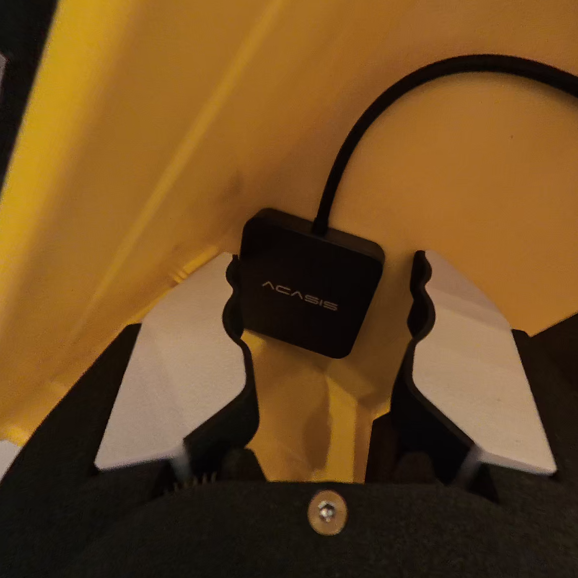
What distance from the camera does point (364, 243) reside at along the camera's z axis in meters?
0.137

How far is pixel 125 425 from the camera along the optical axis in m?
0.071

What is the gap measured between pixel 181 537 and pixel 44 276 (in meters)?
0.047

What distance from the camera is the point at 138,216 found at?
0.237 feet

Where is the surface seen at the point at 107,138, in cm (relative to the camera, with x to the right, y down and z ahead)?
(-2.2, -1.9, 4.6)

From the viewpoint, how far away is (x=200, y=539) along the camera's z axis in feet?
0.164

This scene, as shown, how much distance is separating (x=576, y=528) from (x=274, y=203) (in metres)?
0.132

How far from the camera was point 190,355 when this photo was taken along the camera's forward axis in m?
0.084

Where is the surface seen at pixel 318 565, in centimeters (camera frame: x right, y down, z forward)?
(0.4, 3.6, 4.6)

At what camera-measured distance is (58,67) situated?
3.7cm

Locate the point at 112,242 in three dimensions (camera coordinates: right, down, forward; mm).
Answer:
(-35, -10, 73)

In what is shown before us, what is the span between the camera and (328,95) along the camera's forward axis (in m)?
0.107

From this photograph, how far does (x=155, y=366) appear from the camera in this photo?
82mm

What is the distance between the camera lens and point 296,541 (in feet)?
0.158

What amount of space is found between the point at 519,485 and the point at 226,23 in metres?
0.083
